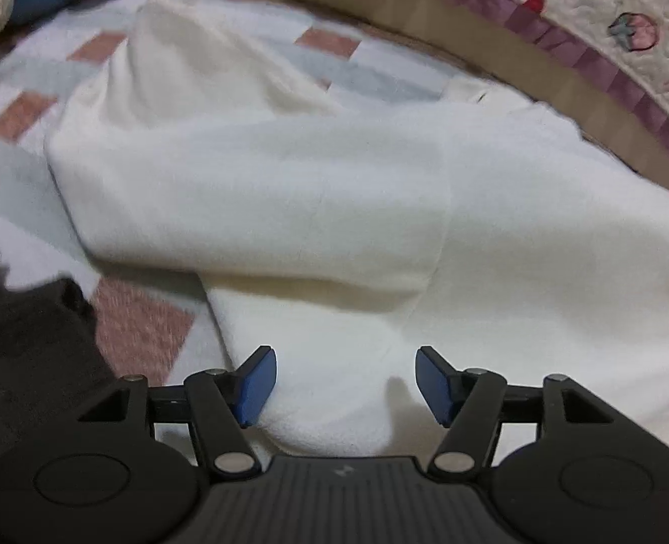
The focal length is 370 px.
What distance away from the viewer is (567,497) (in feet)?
0.153

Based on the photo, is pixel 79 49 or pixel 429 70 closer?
pixel 79 49

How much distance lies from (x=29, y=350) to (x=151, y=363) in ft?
0.240

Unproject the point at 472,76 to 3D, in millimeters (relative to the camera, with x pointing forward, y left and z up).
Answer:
(445, -189, 270)

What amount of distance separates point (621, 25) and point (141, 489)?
0.625 meters

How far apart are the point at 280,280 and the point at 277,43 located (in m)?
0.319

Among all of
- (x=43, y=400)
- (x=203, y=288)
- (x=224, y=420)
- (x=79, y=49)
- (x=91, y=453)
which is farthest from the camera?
(x=79, y=49)

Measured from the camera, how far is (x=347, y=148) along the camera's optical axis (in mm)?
186

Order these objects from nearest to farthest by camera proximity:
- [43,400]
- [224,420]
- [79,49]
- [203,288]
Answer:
[224,420] → [43,400] → [203,288] → [79,49]

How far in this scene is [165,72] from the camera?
0.800ft

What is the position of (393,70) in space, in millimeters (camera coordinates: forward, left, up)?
(396, -69, 239)

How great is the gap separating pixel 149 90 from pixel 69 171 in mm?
90

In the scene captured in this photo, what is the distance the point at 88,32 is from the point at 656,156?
874mm

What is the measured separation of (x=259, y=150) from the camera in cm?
19.2

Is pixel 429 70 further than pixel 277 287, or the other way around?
pixel 429 70

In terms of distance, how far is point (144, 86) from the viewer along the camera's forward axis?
244 millimetres

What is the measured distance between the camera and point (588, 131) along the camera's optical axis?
472 millimetres

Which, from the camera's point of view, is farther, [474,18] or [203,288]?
[474,18]

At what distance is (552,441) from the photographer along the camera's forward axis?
0.203 ft

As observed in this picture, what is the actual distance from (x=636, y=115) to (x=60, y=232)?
71.8 cm

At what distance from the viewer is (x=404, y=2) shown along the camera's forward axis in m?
0.424

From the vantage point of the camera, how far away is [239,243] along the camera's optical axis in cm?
18.7

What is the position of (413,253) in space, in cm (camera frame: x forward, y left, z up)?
(18.4, -3.9, 0.9)
